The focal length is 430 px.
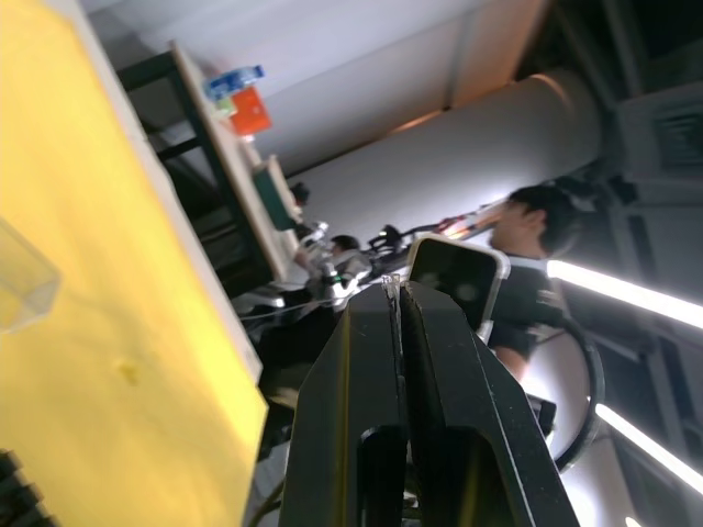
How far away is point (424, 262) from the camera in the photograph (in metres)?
0.21

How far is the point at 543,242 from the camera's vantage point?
1.06 meters

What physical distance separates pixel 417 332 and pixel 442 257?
0.462 feet

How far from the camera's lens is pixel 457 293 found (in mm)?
205

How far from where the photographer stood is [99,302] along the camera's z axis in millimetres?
295

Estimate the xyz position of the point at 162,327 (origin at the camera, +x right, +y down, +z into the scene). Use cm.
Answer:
(-16.3, 5.5, 36.9)

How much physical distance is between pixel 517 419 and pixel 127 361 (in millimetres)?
300

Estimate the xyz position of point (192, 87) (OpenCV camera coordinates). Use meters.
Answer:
(-0.404, -0.446, 1.088)

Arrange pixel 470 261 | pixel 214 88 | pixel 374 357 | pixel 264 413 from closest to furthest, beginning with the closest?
pixel 374 357
pixel 470 261
pixel 264 413
pixel 214 88

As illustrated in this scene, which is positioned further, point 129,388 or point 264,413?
point 264,413

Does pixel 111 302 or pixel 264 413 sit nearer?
pixel 111 302

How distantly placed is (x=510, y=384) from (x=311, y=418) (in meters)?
0.03

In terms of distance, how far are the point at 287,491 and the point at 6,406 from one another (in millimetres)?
201

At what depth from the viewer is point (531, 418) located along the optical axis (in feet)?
0.20

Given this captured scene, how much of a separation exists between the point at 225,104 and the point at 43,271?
1227 millimetres

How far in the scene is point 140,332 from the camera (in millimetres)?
331

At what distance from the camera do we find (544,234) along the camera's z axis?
41.56 inches

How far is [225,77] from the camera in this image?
3.963ft

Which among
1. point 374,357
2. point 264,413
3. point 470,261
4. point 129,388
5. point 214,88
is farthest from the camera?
point 214,88

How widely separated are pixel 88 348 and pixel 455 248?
22.6cm

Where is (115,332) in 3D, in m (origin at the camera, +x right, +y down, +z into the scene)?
(-0.165, 0.048, 0.299)

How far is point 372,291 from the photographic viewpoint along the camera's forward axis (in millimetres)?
85

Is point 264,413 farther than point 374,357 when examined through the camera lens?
Yes
